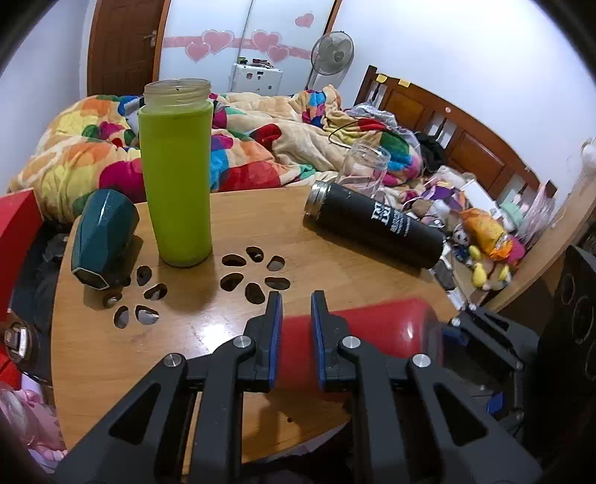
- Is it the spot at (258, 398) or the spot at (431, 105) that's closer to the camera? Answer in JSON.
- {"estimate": "spot at (258, 398)"}
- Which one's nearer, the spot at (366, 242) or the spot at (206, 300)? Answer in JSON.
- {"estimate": "spot at (206, 300)"}
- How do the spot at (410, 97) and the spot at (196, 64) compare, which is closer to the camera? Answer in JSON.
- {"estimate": "spot at (410, 97)"}
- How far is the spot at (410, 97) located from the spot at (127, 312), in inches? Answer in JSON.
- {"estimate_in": 64.7}
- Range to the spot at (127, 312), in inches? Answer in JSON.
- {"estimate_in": 6.9}
